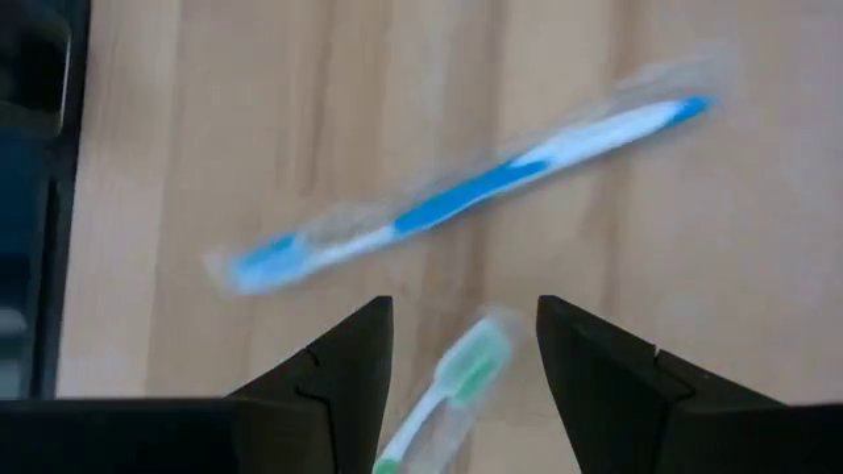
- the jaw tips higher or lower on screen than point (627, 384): higher
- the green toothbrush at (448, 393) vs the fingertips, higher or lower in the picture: lower
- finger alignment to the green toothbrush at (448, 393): left by 1 millimetre and down by 53 millimetres
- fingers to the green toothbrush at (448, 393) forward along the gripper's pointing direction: 31 millimetres
